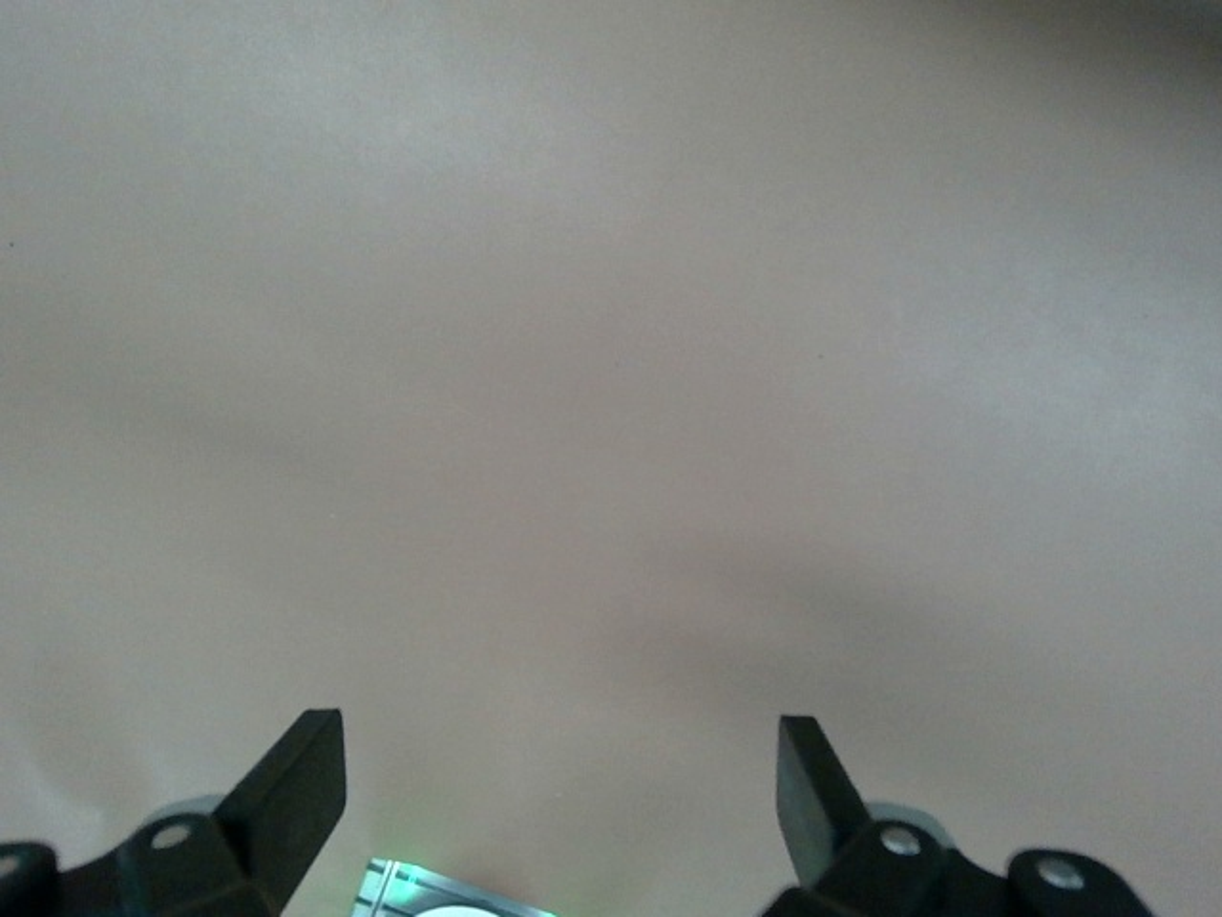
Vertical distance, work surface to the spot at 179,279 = 0.0 cm
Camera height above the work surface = 57.3 cm
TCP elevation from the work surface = 42.5 cm
